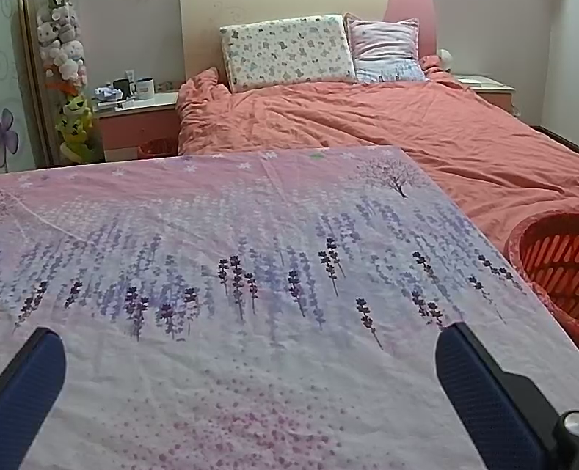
Is the spot at (x=354, y=172) or the spot at (x=383, y=58) the nearer one?
Answer:
the spot at (x=354, y=172)
Camera-to-spot at (x=23, y=101) range in feet?
Answer:
6.6 feet
does the spot at (x=475, y=369) sit closer to the lens than the spot at (x=109, y=131) does
Answer:
yes
